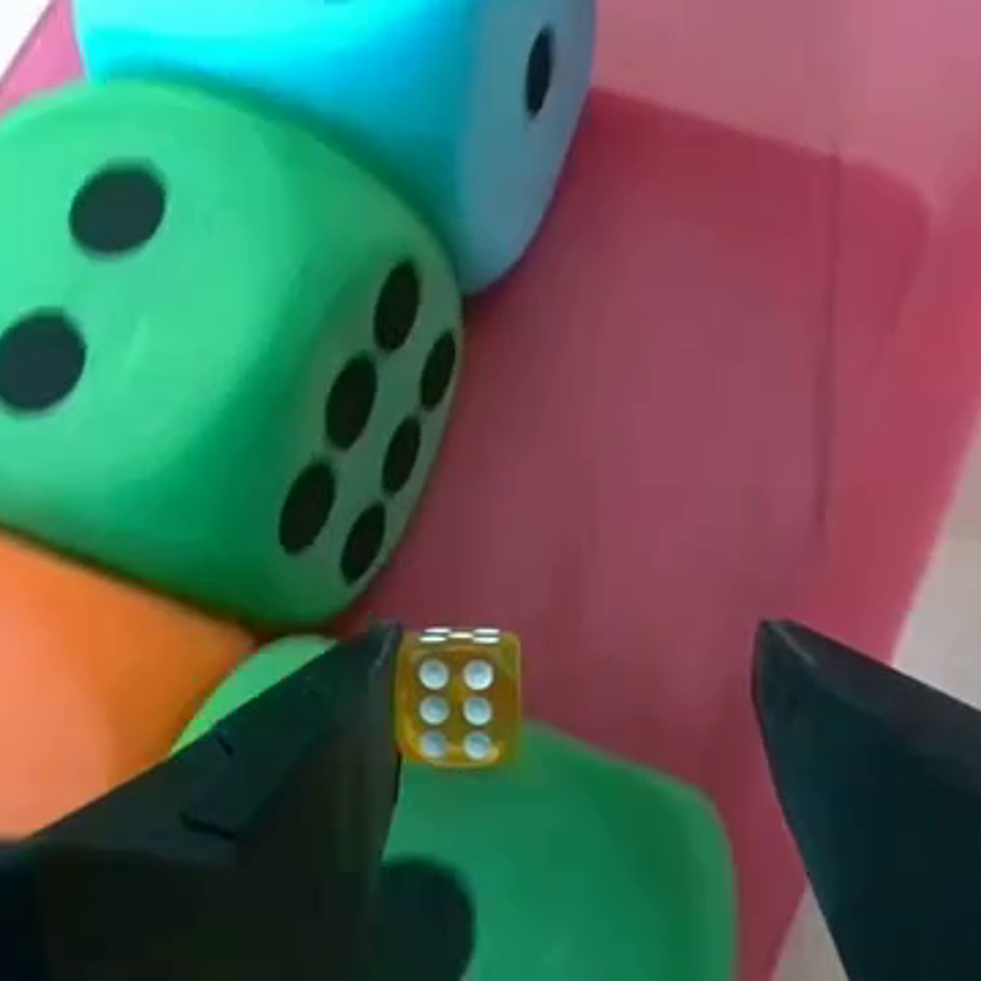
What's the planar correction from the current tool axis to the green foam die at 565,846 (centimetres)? left: 0.3, down: 2.0
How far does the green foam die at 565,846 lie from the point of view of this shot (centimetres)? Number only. 10.6
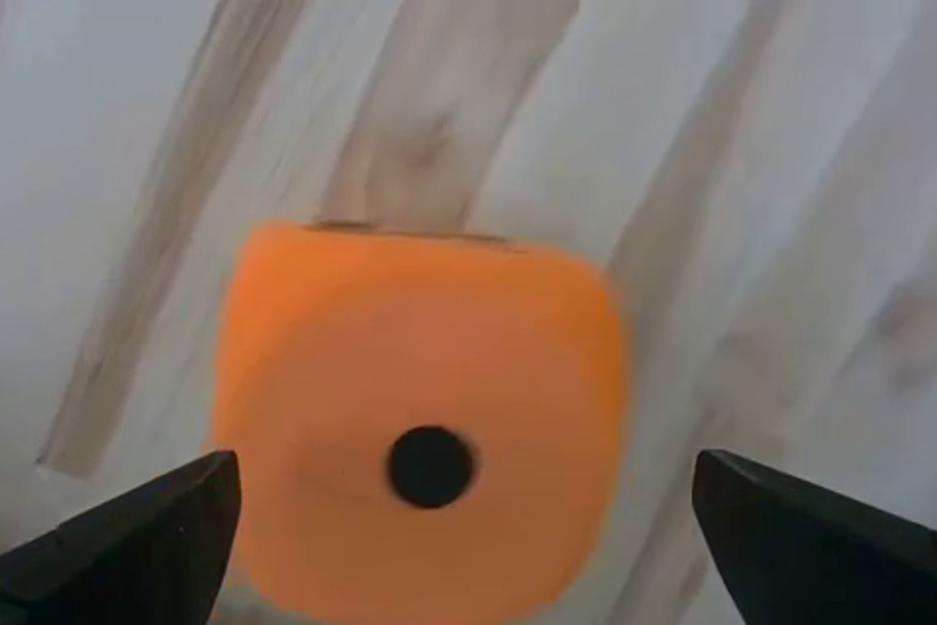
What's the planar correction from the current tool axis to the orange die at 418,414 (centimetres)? left: 0.9, up: 0.6
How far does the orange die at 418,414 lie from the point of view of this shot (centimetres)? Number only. 11.7
